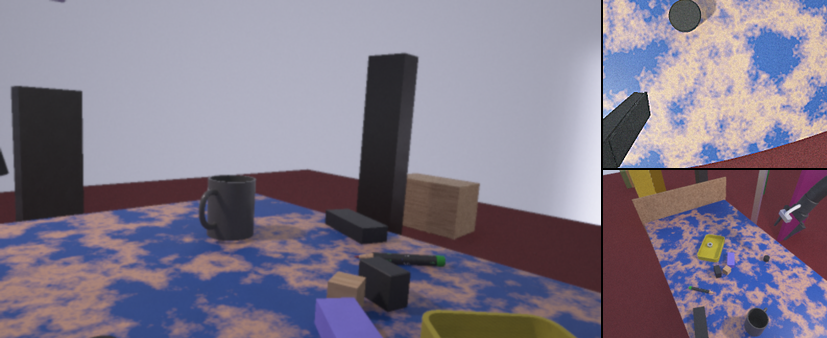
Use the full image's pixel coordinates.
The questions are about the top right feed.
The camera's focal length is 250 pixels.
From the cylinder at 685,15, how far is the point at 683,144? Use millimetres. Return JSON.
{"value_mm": 152}
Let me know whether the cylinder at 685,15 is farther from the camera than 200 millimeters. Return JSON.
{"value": true}
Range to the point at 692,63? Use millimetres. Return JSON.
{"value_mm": 286}
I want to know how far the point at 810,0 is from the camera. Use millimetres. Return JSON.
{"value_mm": 287}
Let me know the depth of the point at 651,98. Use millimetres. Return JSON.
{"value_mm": 288}
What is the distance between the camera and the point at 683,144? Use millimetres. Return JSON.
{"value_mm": 301}
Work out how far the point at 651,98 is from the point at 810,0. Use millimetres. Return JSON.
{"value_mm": 228}
